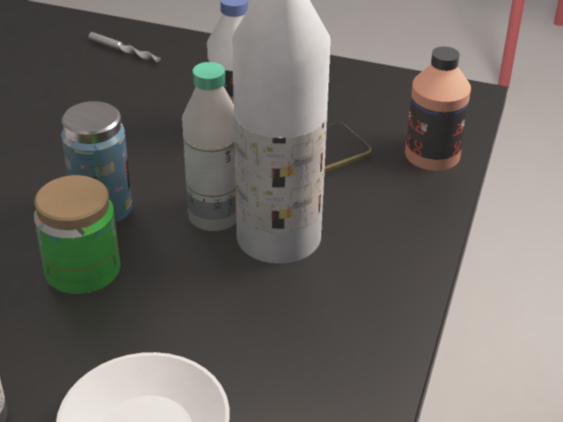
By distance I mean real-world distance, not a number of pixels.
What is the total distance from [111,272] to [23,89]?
15.15 inches

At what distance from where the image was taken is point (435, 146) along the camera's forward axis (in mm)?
1115

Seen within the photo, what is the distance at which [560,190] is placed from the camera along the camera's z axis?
2092 millimetres

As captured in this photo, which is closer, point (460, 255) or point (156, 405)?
point (156, 405)

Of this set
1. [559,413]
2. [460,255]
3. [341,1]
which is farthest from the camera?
[341,1]

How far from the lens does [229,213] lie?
1042mm

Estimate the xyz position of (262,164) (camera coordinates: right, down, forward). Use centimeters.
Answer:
(-1.8, -4.3, 93.7)

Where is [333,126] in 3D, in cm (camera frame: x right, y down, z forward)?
(6.2, -10.1, 118.8)

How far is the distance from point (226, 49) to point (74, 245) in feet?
0.957

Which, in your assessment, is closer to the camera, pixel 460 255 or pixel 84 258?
pixel 84 258

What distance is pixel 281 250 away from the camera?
1.001m

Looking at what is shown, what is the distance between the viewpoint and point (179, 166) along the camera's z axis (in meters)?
1.136

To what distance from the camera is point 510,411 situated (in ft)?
5.361

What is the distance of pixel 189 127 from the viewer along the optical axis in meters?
0.977

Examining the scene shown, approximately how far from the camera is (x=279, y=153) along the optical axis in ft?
3.035

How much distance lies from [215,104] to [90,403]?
0.304 meters

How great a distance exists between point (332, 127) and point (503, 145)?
111.9 cm
